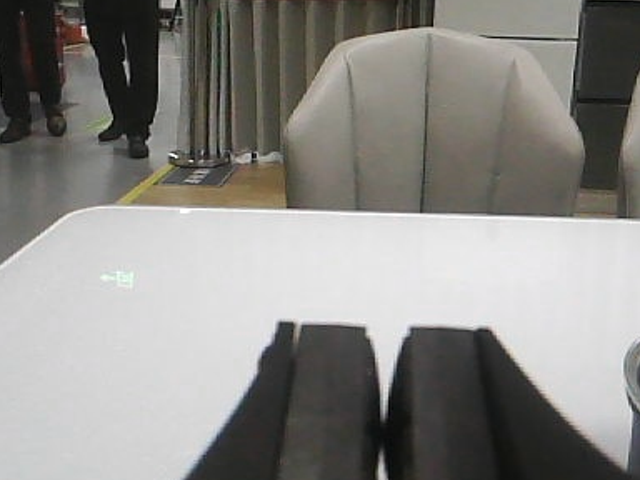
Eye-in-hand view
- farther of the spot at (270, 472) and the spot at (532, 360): spot at (532, 360)
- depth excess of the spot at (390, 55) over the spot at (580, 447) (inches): 49
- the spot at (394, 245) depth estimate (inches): 32
